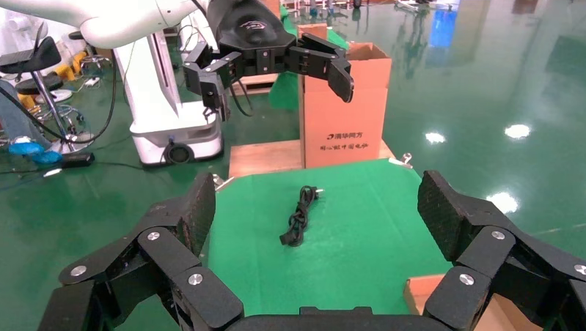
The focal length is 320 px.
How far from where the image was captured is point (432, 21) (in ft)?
16.983

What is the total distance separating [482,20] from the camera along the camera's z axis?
5134 millimetres

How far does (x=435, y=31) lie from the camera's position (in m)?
4.764

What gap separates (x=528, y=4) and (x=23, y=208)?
25.841ft

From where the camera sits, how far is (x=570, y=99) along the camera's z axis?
2.815m

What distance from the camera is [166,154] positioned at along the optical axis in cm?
218.9

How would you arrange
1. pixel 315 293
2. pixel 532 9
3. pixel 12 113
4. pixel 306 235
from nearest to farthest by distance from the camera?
pixel 315 293 < pixel 306 235 < pixel 12 113 < pixel 532 9

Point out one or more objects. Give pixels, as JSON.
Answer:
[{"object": "power cord", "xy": [301, 214]}, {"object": "tall carton", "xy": [344, 107]}]

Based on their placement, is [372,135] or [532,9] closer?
[372,135]

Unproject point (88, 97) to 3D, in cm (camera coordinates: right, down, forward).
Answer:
(-216.9, -72.0, 340.1)

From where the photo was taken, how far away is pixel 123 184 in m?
2.134

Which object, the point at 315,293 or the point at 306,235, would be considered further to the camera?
the point at 306,235

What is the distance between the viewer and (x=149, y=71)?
1979 millimetres

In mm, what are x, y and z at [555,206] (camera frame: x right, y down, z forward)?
(1470, 232, 1749)

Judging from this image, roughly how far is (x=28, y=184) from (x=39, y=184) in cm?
9.4

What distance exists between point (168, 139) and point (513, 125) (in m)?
2.634

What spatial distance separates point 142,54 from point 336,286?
6.085ft

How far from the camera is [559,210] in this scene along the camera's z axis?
1.725 meters
